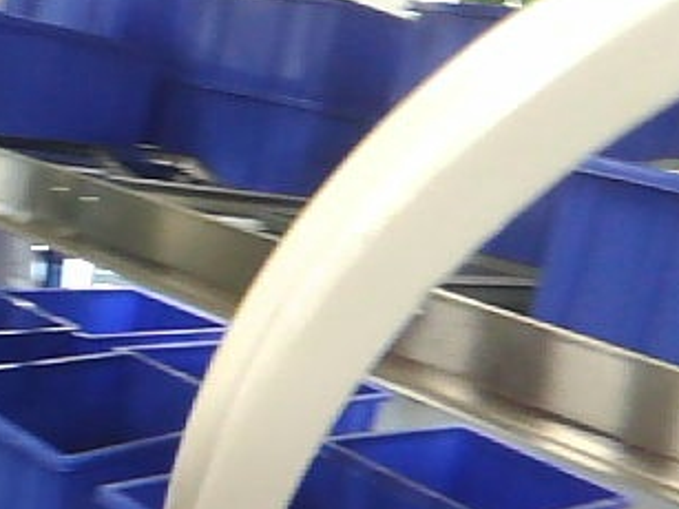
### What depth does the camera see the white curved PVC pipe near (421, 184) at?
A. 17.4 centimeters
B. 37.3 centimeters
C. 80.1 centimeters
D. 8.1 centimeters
D

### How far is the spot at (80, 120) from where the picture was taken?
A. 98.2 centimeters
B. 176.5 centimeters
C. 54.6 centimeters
B

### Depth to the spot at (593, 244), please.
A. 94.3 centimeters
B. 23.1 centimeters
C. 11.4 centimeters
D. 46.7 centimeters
A

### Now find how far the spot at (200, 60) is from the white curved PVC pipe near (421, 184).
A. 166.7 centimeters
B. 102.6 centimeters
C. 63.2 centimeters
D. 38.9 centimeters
A

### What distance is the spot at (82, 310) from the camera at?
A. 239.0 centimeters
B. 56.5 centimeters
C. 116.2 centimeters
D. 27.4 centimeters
A

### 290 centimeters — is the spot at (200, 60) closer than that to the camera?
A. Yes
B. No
A

